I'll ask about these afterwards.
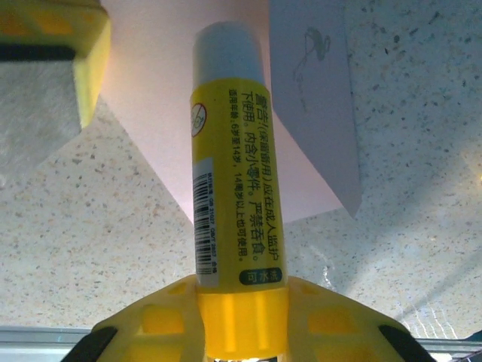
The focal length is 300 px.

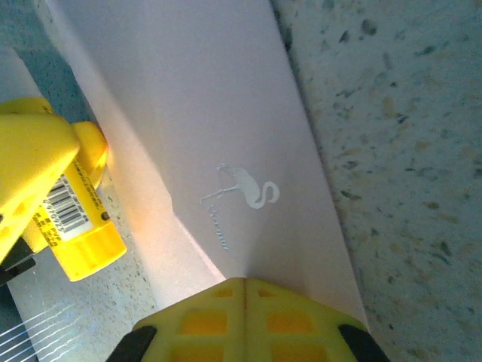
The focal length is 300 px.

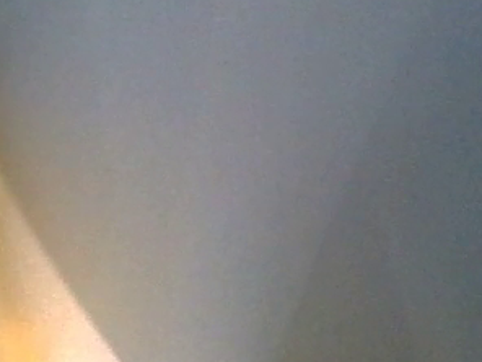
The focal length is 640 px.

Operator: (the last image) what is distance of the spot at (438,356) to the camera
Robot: 2.7 in
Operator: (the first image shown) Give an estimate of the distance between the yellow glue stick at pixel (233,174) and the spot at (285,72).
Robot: 3.2 in
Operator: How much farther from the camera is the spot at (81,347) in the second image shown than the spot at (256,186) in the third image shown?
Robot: 8.8 in
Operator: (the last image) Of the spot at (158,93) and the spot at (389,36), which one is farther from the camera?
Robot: the spot at (158,93)
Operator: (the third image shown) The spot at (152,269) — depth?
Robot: 3.7 in
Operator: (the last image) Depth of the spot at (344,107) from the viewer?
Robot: 2.8 in
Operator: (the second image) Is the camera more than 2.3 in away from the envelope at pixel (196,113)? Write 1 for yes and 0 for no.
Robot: 1
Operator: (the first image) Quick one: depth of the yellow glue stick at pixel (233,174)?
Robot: 2.8 in
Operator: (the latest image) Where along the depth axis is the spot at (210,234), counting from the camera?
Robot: 3.4 in
